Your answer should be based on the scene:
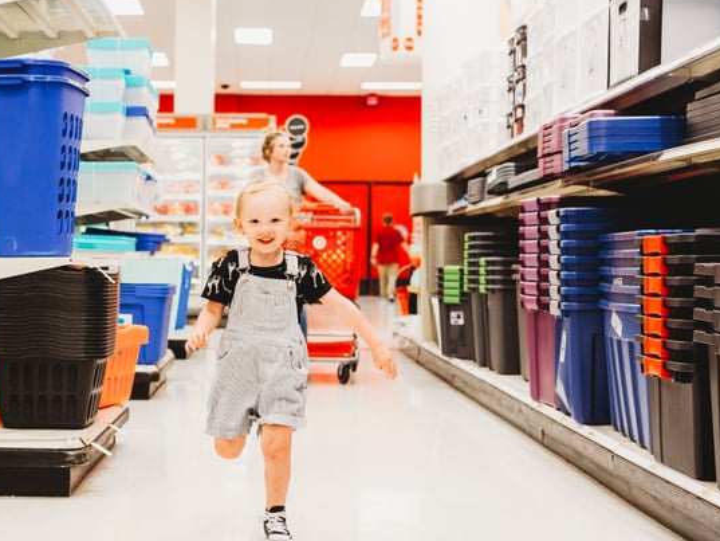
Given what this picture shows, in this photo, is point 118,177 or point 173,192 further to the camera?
point 173,192

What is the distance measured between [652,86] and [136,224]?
6544 millimetres

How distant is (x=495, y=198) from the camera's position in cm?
494

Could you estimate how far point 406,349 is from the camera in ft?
24.4

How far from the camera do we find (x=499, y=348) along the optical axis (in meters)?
4.80

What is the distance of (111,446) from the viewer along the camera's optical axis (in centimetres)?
308

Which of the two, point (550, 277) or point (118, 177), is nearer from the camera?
point (550, 277)

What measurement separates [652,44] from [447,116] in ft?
12.3

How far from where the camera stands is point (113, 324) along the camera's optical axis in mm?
2923

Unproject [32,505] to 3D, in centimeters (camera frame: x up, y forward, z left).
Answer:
(-70, 254, 98)

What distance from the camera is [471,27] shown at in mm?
7056

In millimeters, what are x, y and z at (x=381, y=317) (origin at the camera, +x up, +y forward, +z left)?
(-624, 11884, -264)

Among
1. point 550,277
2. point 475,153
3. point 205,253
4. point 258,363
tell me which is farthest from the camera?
point 205,253

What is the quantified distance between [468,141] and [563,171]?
2529 millimetres

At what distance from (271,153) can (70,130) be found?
7.16 feet

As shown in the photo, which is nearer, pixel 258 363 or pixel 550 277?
pixel 258 363

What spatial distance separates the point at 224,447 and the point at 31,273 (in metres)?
0.86

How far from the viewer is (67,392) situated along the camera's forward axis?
2.76 meters

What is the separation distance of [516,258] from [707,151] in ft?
7.11

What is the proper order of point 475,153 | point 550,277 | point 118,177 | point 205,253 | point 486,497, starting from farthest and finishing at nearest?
point 205,253
point 475,153
point 118,177
point 550,277
point 486,497

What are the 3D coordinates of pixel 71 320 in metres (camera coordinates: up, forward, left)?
(-0.16, 2.72, 0.92)

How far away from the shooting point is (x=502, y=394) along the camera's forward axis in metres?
4.28

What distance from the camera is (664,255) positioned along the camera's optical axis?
2.65 meters
